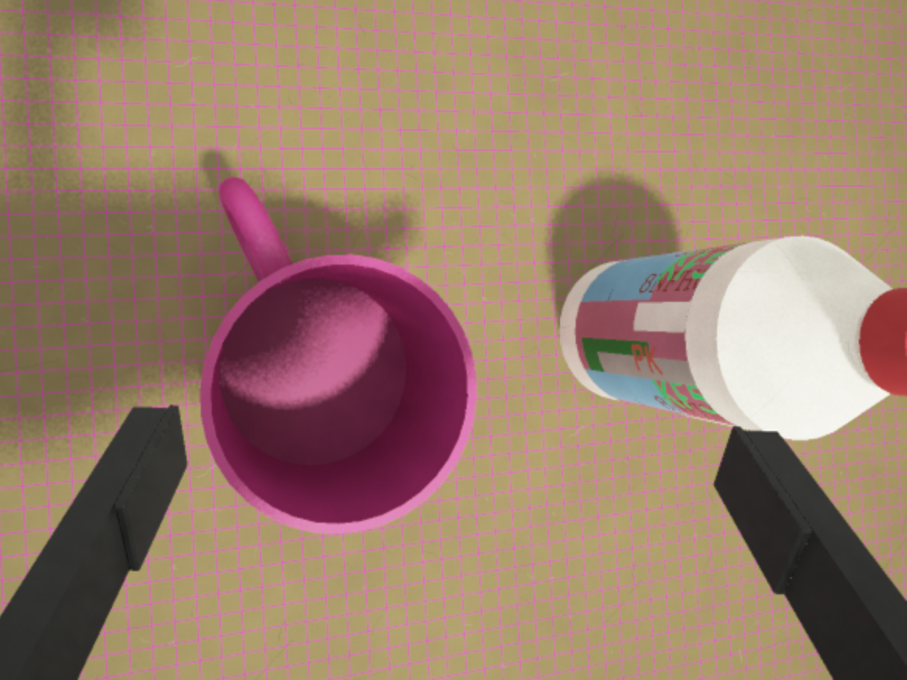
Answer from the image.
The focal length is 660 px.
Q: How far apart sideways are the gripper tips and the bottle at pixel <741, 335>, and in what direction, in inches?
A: right 4
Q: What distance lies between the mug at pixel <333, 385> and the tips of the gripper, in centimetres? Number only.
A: 16
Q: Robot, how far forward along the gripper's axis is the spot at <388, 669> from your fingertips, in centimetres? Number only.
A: 8
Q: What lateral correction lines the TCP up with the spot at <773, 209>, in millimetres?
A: right 177
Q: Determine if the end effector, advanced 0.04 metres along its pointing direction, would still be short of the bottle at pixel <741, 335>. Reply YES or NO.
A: YES
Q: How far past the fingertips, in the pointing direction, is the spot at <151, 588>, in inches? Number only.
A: 3
